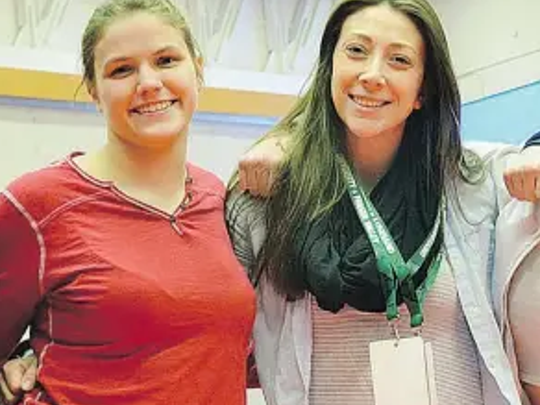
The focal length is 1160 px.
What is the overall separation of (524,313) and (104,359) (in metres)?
1.02

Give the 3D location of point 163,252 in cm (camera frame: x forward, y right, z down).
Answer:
(251, -23, 11)

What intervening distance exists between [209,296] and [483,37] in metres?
4.34

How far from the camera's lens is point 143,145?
2.61 metres

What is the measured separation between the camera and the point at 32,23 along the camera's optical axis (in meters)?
5.72

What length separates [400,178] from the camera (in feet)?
9.25

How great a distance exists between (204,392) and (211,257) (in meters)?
0.30

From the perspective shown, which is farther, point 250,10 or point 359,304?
point 250,10

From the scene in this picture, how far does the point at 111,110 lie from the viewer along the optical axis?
2609 millimetres

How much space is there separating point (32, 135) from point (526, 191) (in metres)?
3.38

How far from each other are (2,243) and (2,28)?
3316mm

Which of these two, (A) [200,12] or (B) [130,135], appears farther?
(A) [200,12]

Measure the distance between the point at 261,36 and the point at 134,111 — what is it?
12.9ft

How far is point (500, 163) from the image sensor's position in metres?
2.95

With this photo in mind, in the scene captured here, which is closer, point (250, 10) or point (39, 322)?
point (39, 322)

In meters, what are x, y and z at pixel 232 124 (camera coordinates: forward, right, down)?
(6.17, -0.20, -0.41)

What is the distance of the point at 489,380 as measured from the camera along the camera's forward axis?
8.66 ft

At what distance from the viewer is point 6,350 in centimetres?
264

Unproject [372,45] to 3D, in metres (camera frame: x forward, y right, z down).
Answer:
(2.75, 0.24, -0.37)

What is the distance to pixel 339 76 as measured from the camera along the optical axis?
109 inches

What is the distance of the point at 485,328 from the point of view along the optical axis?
2634 millimetres
